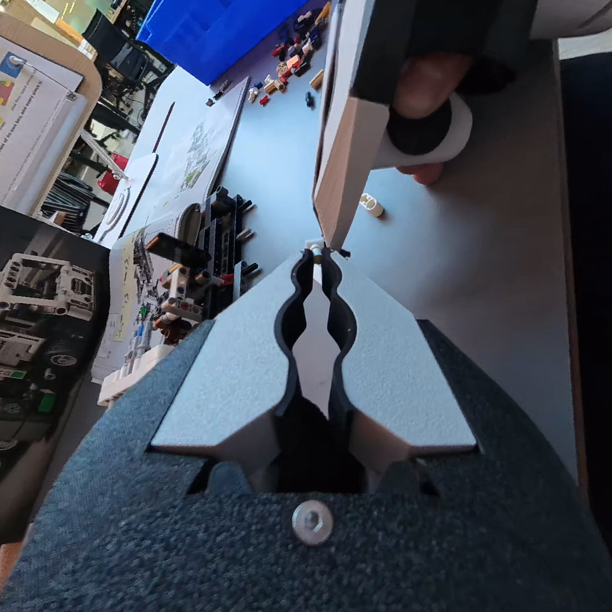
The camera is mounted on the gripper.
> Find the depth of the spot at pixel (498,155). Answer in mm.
150 millimeters
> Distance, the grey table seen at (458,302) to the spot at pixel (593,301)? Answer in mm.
101 millimeters
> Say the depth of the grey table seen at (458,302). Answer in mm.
142 millimeters
